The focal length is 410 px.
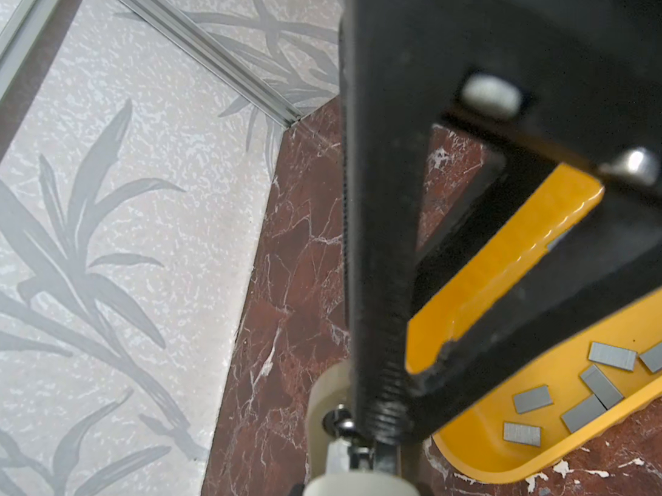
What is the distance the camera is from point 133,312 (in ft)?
2.007

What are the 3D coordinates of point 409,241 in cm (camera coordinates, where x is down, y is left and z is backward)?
(-0.1, -1.2, -6.1)

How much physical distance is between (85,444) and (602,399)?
58.5 centimetres

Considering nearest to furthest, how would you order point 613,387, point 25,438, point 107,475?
point 613,387 → point 25,438 → point 107,475

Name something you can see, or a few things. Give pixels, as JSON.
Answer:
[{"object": "yellow tray", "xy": [489, 465]}]

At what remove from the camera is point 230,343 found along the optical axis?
69.3 centimetres

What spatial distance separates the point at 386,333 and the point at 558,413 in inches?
10.68

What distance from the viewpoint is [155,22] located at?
722 mm

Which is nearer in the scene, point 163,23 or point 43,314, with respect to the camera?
point 43,314

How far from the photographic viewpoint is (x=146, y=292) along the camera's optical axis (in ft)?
2.062

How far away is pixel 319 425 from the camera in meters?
0.089

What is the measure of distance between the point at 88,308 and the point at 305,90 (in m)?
0.520

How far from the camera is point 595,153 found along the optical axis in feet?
0.170

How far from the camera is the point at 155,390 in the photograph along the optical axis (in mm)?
603

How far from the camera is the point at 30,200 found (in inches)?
22.24

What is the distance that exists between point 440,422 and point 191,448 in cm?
63.1

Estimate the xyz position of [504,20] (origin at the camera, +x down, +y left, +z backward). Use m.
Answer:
(-0.022, -0.018, -0.043)

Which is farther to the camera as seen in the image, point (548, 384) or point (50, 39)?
point (50, 39)
